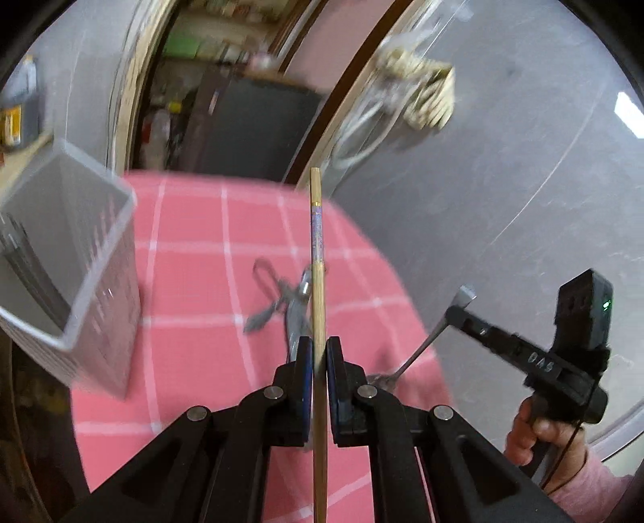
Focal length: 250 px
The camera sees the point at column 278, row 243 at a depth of 36.7 cm.
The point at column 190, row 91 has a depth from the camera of 104.6 cm.
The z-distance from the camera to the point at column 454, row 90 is 52.9 cm.
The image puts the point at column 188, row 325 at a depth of 23.1 cm.
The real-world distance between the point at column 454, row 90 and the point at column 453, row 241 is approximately 50.9 cm.
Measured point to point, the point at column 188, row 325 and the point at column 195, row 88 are 158.9 cm apart.
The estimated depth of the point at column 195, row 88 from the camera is 103.3 cm.
